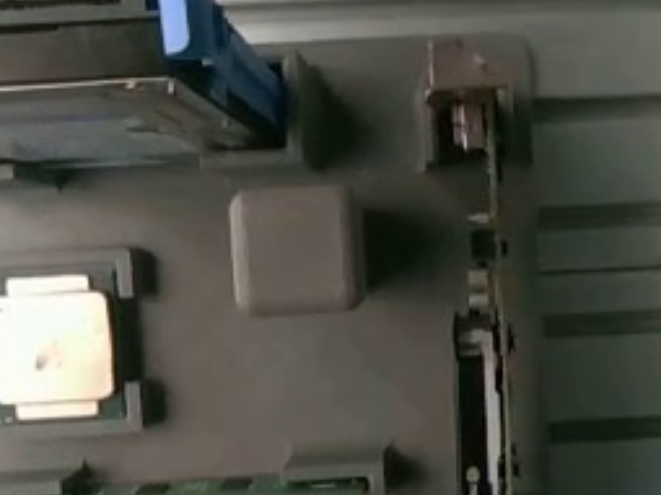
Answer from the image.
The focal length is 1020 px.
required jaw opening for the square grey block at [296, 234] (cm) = 2.9
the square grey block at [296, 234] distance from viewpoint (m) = 0.230
